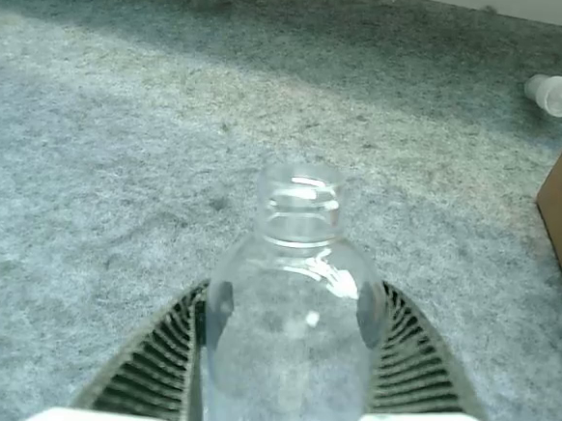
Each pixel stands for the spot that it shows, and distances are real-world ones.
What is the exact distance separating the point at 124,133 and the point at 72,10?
17.9 centimetres

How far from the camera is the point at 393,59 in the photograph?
0.334m

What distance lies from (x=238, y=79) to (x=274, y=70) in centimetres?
2.9

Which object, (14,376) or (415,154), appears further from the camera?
(415,154)

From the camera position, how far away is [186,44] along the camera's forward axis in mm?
347

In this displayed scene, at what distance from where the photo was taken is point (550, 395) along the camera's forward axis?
7.13 inches

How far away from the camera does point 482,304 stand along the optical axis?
20.7cm

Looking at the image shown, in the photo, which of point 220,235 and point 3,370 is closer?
point 3,370

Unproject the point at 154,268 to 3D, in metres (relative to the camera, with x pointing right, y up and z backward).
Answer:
(-0.063, -0.029, -0.220)

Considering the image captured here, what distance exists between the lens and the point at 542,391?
182 millimetres

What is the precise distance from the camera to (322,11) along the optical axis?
38.0 centimetres

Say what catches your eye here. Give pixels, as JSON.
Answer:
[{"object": "clear bottle", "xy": [300, 205]}]

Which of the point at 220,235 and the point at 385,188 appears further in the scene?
the point at 385,188

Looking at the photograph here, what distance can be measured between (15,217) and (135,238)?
6.9cm

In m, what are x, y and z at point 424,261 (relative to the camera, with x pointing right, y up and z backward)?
(0.074, -0.026, -0.222)

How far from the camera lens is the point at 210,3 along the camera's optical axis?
1.274 ft

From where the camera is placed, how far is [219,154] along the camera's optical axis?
271 mm

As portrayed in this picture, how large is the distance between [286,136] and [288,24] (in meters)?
0.139
